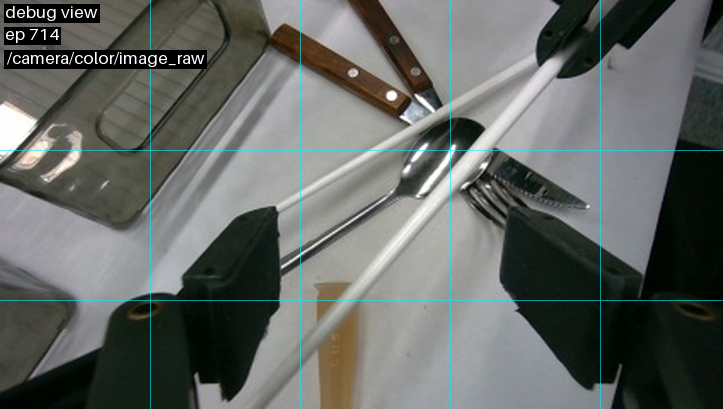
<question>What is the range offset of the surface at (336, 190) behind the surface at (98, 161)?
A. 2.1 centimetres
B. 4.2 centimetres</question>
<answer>B</answer>
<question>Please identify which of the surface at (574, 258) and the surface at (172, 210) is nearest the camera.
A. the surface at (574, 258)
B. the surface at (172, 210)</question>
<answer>A</answer>
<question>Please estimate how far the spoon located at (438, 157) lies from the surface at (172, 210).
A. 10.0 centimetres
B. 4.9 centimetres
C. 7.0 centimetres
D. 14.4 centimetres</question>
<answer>D</answer>
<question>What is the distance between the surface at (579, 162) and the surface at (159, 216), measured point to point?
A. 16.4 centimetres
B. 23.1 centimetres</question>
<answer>B</answer>
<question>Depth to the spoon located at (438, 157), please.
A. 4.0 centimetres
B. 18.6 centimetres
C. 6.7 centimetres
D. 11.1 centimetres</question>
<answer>B</answer>
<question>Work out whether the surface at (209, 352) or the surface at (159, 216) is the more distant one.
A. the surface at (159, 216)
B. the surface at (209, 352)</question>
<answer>A</answer>
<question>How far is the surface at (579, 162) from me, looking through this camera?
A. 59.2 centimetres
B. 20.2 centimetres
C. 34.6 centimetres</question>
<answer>B</answer>
